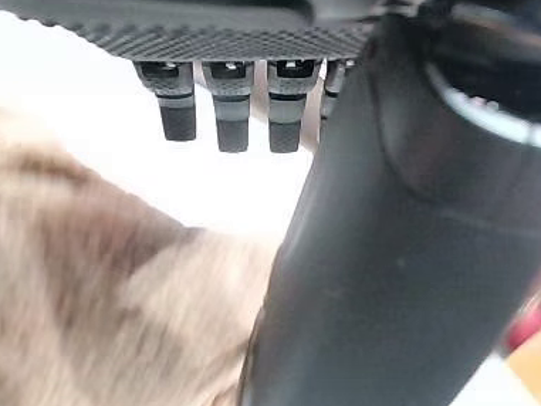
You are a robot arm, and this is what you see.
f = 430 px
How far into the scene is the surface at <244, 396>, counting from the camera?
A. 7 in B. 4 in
B
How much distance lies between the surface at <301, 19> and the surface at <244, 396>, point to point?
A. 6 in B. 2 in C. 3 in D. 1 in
C
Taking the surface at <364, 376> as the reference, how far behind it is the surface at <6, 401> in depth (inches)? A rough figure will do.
1 in
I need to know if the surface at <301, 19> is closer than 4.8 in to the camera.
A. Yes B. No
A
